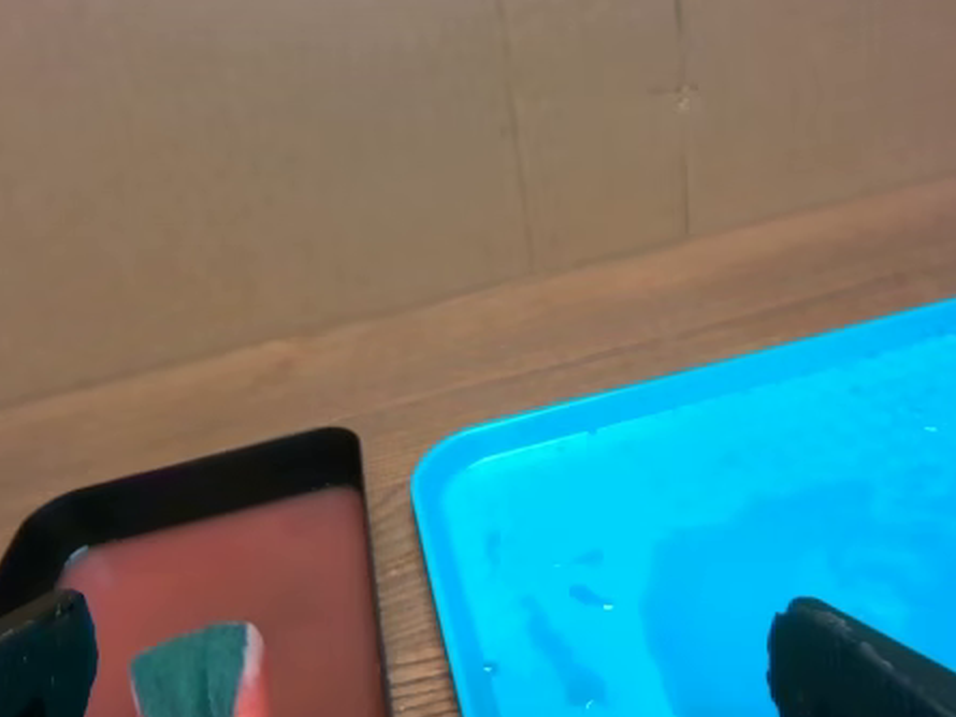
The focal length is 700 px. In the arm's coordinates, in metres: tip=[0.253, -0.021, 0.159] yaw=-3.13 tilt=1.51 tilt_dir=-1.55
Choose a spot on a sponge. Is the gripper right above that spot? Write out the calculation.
Sponge: at (200, 698)
Spot straight below the gripper: below the picture
Gap right in the picture ~ -0.118 m
Gap up in the picture ~ 0.107 m
Picture right, in the arm's axes = (cos(yaw), sin(yaw)) = (cos(-3.13), sin(-3.13)) = (-1.000, -0.012)
Picture up, in the arm's axes = (-sin(yaw), cos(yaw)) = (0.012, -1.000)
Move = gap right * picture right + gap up * picture up = -0.118 * (-1.000, -0.012) + 0.107 * (0.012, -1.000) = (0.119, -0.106) m
New position = tip + move = (0.253, -0.021) + (0.119, -0.106) = (0.372, -0.127) m
Length of the move = sqrt(0.119**2 + (-0.106)**2) = 0.159 m
Lined up (within 0.02 m)? 0.159 >= 0.02, so no
